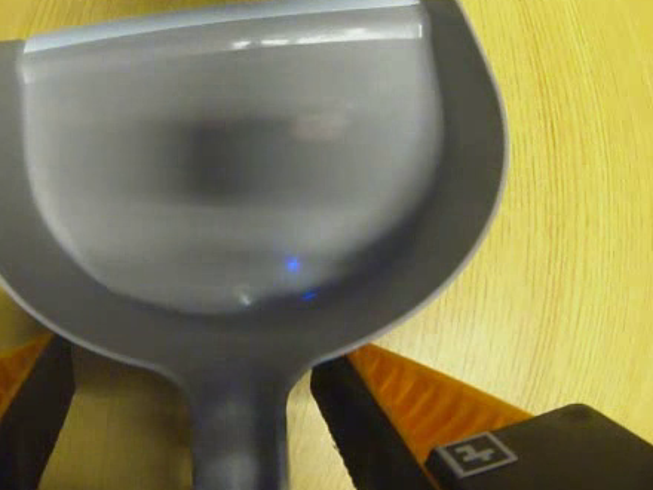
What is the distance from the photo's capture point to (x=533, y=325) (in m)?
0.21

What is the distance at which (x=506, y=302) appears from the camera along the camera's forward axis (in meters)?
0.21

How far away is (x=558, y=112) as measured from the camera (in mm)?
218

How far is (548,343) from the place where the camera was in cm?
21.1

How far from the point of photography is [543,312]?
21.2 centimetres

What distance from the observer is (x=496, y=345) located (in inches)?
8.19

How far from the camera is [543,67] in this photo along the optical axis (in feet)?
0.72

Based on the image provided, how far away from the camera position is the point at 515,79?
216 millimetres

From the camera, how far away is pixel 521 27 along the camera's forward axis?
219 mm
